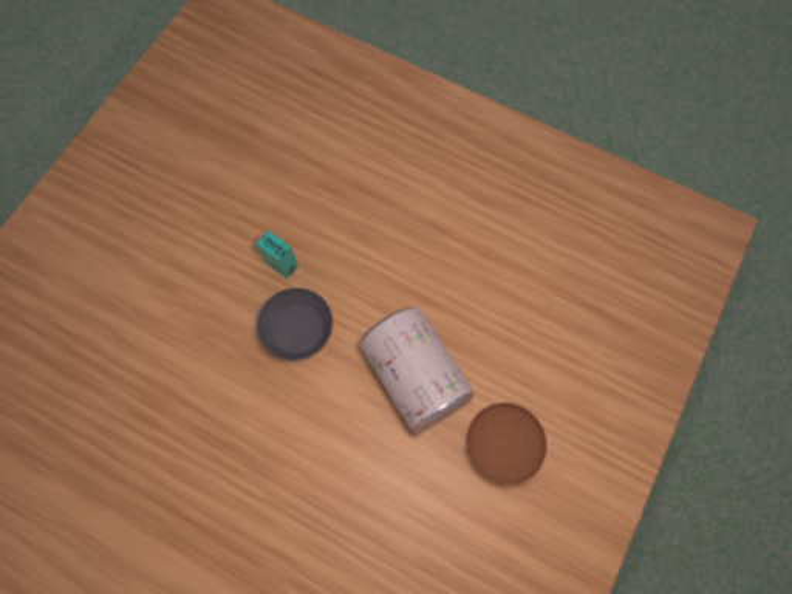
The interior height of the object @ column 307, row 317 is 1.8 cm.
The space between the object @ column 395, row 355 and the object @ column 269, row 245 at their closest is 11.8 cm.
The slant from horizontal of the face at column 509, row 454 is 0 deg.
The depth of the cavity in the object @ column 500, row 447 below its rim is 1.9 cm.
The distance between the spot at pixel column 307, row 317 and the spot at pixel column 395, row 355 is 13.1 cm.
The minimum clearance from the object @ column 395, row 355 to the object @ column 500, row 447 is 1.4 cm.
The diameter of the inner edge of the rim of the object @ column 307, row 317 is 7.9 cm.
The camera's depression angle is 71 deg.
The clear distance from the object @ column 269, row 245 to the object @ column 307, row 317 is 1.9 cm.
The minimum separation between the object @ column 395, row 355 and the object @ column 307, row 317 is 3.6 cm.
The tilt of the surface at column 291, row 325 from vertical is 90 deg.
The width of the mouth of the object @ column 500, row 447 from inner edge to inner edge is 8.0 cm.
